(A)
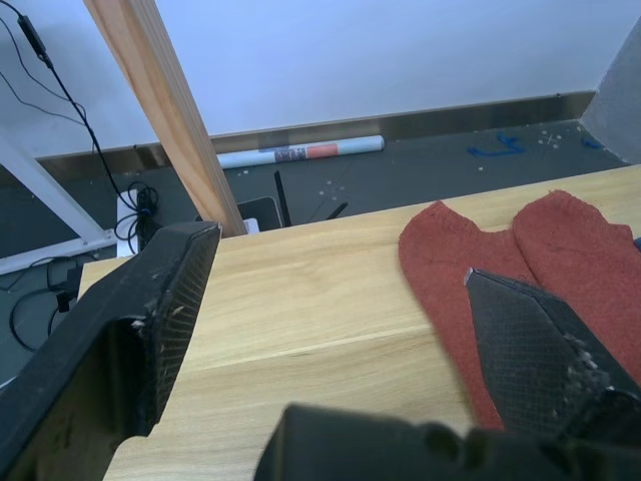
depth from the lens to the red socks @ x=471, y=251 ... 0.290 m
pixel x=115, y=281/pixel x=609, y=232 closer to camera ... pixel x=115, y=281
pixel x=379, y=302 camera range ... 0.288 m
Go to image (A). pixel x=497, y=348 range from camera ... 0.086 m
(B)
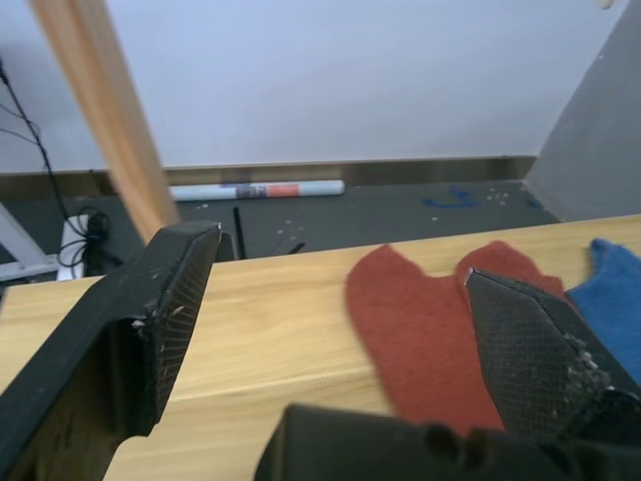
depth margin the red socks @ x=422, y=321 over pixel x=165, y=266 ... 0.219 m
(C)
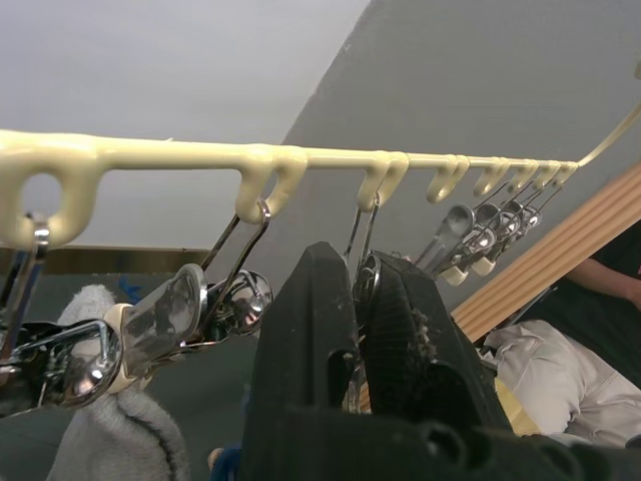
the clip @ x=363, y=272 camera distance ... 0.096 m
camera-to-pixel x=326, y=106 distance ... 0.917 m
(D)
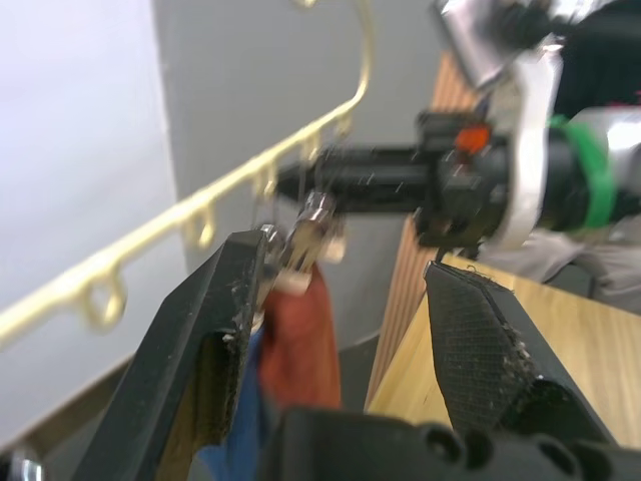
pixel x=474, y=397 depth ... 0.074 m
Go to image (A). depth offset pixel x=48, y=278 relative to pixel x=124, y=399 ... 0.987 m
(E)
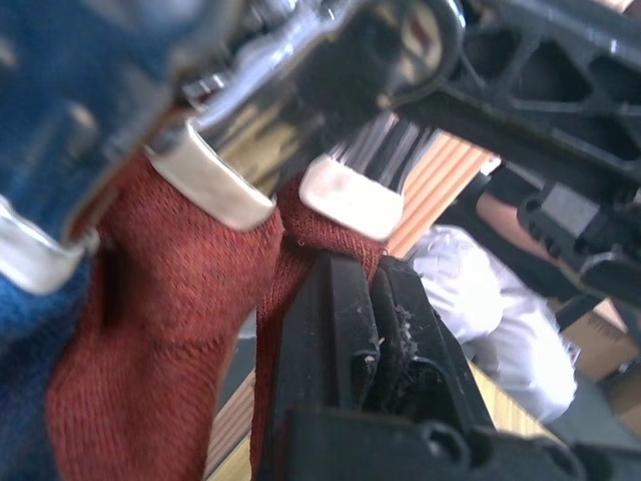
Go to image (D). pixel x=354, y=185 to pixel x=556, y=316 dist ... 0.414 m
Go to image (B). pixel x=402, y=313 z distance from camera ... 0.293 m
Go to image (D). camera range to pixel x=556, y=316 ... 0.463 m
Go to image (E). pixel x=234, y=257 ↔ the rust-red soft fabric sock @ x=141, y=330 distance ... 0.023 m
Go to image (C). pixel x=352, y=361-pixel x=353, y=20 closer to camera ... pixel x=352, y=361
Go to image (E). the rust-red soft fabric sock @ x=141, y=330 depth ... 0.071 m
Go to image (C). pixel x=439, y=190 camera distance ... 0.160 m
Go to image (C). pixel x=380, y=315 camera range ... 0.082 m
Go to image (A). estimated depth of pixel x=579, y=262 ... 0.272 m
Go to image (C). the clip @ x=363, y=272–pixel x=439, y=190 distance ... 0.080 m
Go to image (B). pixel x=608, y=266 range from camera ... 0.291 m
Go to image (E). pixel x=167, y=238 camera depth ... 0.062 m
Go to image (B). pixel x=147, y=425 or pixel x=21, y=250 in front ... pixel x=147, y=425
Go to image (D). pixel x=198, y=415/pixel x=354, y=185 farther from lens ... pixel x=354, y=185
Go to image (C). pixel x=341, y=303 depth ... 0.073 m
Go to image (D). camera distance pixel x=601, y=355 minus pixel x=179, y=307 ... 0.339 m
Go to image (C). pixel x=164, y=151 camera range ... 0.072 m
